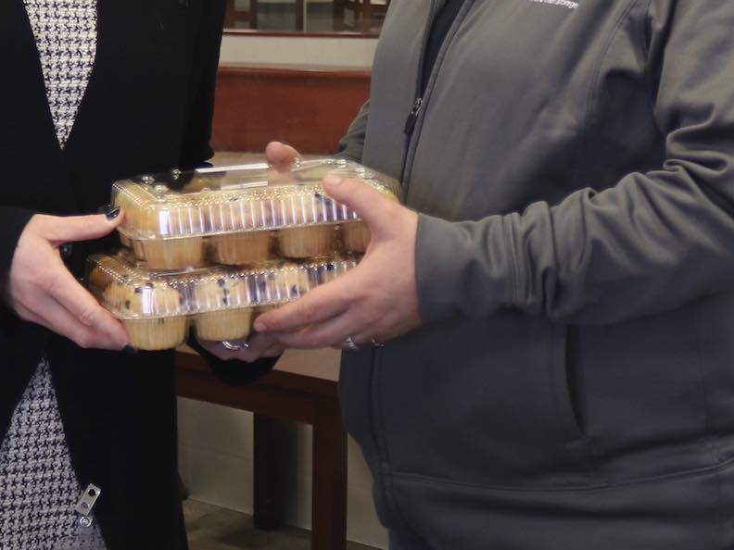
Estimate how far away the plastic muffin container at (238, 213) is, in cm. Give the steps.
Edges: (119, 219), (398, 195)
Physical size ≈ 25.5 cm
Apparent size = √((398 - 119)² + (219 - 195)²) = 280 px
Focal length ≈ 1740 px
Depth = focal length × physical size / apparent size = 1740 × 25.5 / 280 = 158.5 cm
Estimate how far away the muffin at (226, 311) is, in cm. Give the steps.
Edges: (221, 271), (221, 342)
Physical size ≈ 6.3 cm
Apparent size = 342 - 271 = 71 px
Depth = focal length × physical size / apparent size = 1740 × 6.3 / 71 = 154.4 cm
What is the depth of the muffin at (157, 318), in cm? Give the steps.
Edges: (161, 278), (161, 350)
Physical size ≈ 6.3 cm
Apparent size = 350 - 278 = 72 px
Depth = focal length × physical size / apparent size = 1740 × 6.3 / 72 = 152.2 cm
